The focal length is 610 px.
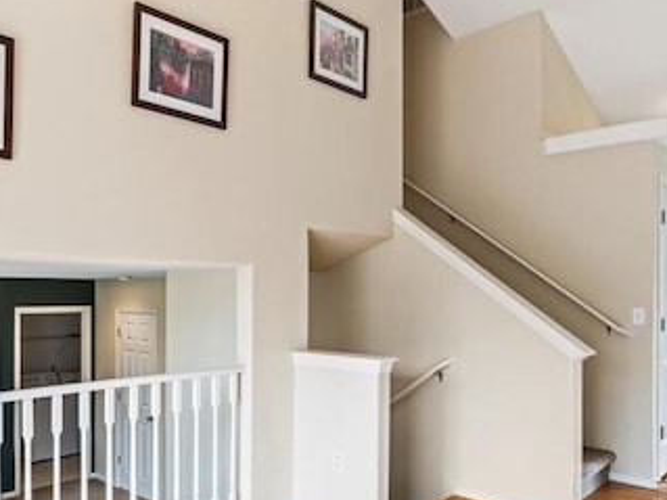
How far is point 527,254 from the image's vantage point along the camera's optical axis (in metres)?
4.83

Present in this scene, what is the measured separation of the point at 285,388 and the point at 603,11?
3.48 meters

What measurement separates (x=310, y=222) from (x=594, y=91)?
10.5 feet

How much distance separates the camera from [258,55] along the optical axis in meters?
3.24

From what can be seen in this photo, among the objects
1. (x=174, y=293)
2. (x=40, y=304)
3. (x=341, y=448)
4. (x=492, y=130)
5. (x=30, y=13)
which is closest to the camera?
(x=30, y=13)

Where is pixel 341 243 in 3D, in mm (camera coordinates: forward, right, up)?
(4004, 24, 31)

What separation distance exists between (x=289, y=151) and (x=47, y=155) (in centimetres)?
142

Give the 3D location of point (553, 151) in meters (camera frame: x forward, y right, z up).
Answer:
(4.71, 1.50, 0.67)

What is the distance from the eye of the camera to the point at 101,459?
6124 millimetres

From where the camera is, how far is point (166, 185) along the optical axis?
2.73 metres

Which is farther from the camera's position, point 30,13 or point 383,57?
point 383,57

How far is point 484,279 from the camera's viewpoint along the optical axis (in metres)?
3.85

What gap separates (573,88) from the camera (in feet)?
17.3

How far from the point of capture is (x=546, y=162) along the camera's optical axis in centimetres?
475

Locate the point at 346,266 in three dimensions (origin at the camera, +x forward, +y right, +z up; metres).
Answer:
(4.42, 0.06, -0.13)

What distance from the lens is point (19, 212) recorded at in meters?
2.18

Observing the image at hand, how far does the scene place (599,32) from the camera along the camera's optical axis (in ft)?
16.2

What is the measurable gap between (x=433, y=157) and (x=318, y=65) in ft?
6.43

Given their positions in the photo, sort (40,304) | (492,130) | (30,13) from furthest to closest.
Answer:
(40,304) > (492,130) > (30,13)

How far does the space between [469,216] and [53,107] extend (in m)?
3.51

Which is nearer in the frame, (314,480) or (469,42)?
(314,480)

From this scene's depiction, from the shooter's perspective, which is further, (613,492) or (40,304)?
(40,304)

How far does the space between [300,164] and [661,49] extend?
10.1 feet
